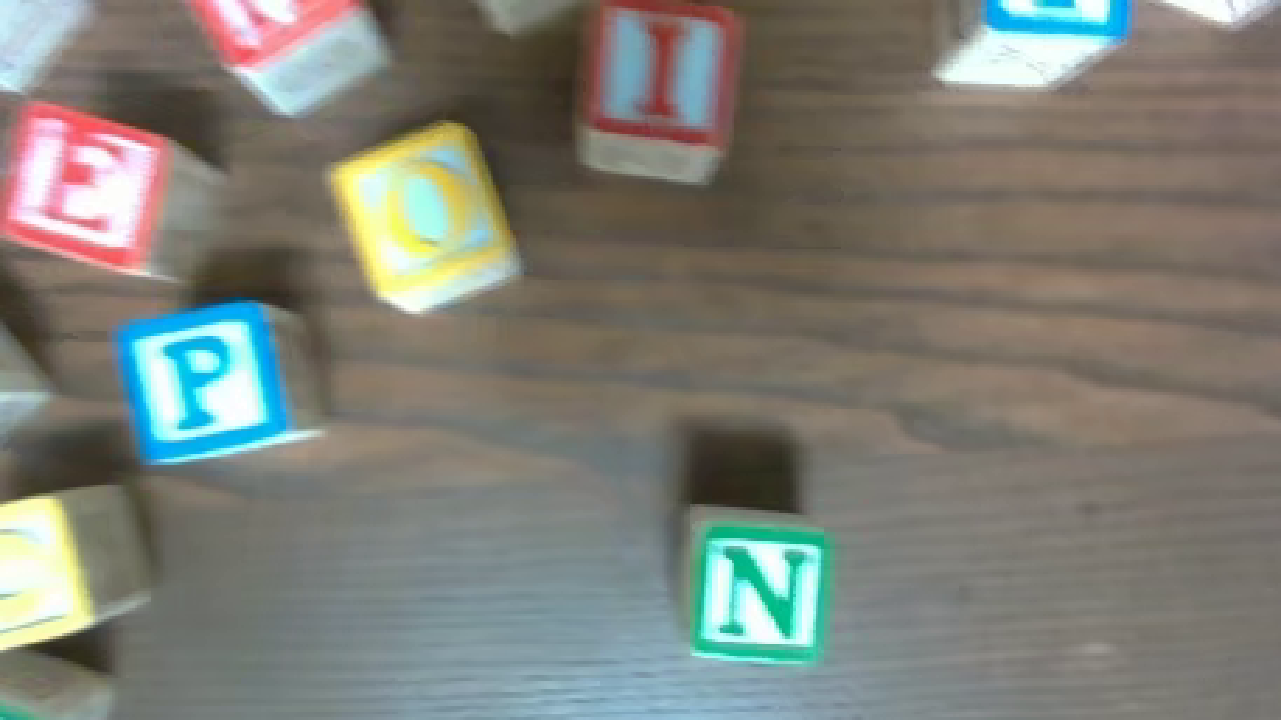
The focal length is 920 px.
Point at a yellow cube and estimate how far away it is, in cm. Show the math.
Position in the image: (416, 194)
Endpoints: (358, 247), (496, 193)
Apparent size = sqrt((496 - 358)^2 + (247 - 193)^2) = 148 px
Physical size ≈ 3.1 cm
Depth = focal length * physical size / apparent size = 920 * 3.1 / 148 = 19.3 cm
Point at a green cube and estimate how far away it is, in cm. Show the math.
Position in the image: (758, 553)
Endpoints: (751, 659), (763, 514)
Apparent size = sqrt((763 - 751)^2 + (659 - 514)^2) = 145 px
Physical size ≈ 3.2 cm
Depth = focal length * physical size / apparent size = 920 * 3.2 / 145 = 20.3 cm
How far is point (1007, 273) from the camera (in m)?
0.225
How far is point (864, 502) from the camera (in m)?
0.228
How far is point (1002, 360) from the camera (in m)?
0.226
